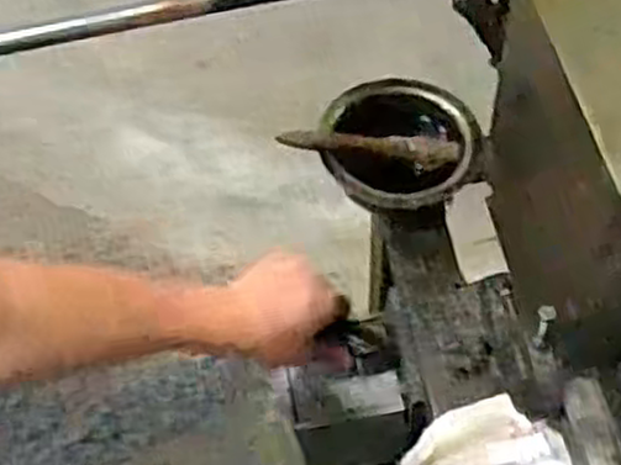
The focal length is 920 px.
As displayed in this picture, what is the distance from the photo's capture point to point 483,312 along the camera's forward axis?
2.356ft

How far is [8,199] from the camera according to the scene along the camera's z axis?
1813 millimetres

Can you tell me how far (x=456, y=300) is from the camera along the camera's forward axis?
0.74 metres

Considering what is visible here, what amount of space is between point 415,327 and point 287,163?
105.0 centimetres

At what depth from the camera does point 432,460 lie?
0.68m

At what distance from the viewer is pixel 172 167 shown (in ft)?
5.88

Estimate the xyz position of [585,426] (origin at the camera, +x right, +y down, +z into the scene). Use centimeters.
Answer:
(16.4, 11.4, 55.0)

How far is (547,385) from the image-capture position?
56.0 centimetres

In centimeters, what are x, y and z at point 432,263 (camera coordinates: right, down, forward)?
(11.2, 2.7, 84.6)

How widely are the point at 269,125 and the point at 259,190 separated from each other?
0.13m

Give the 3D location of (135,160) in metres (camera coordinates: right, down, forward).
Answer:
(-0.338, -0.142, 1.800)

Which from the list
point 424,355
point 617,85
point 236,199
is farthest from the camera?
point 236,199

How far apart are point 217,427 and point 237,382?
7.2 centimetres

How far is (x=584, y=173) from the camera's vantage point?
2.171ft

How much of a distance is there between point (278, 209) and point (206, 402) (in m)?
0.46

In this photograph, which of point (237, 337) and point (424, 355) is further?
point (424, 355)

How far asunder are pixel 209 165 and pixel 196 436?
551mm

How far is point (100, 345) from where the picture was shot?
1.885ft

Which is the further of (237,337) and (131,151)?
(131,151)

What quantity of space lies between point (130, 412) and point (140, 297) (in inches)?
37.25

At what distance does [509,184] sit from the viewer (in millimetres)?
691

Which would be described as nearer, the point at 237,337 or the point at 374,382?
the point at 237,337

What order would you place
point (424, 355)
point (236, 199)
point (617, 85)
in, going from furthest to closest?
1. point (236, 199)
2. point (424, 355)
3. point (617, 85)
